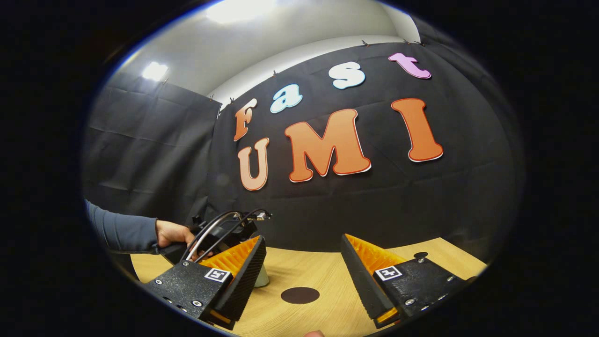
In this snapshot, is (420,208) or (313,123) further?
(313,123)

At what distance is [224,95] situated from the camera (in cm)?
138.8

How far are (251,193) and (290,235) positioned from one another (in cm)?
35.6

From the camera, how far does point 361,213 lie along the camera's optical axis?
52.3cm

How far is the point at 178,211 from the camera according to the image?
0.752 m

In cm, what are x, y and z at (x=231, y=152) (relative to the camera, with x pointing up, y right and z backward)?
(16.5, -51.0, -98.3)

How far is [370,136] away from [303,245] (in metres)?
0.616

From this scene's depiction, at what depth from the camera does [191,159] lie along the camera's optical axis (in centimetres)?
87.6

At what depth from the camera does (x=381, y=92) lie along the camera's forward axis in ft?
1.658

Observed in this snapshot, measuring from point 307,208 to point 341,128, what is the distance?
409 millimetres

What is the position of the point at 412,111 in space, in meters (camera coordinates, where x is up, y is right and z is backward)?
(0.279, 0.441, -0.434)

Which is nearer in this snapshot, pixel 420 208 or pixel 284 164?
pixel 420 208

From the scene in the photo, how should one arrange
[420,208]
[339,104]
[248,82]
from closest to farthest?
1. [420,208]
2. [339,104]
3. [248,82]

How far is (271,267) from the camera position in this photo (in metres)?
0.426

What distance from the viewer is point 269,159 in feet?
2.522

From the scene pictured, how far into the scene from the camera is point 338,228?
56.2 cm

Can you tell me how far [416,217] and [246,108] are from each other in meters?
1.245

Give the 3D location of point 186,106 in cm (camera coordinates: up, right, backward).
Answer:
(62.1, -95.2, -82.9)

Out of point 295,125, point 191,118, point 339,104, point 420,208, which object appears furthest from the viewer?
point 191,118

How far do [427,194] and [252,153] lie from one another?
907mm

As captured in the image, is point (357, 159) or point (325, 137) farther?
point (325, 137)

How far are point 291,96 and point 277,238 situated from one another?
2.901 feet

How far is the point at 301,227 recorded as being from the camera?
0.647 metres
